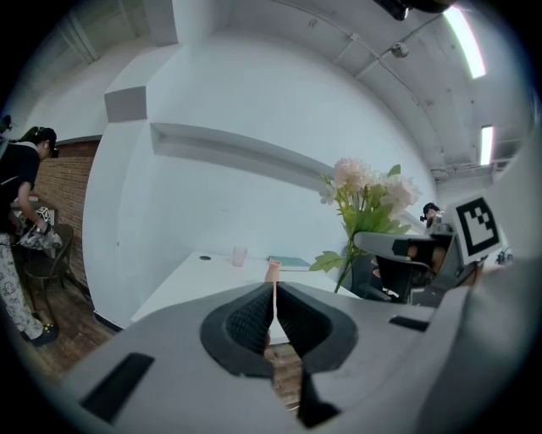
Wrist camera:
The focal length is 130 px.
Q1. Find the depth of the vase at (273,272). Give it in m. Number only.
A1. 0.439

Q2. Which is at a greater distance from the camera, the flowers at (366,191) or the point at (354,121)?
A2. point at (354,121)

Q3. Would the point at (332,121) be more than 0.6 m from the camera in this shot? Answer yes or no.
A3. Yes.

Q4. distance camera the point at (323,247)
Give it in m. Number only.
A4. 1.013

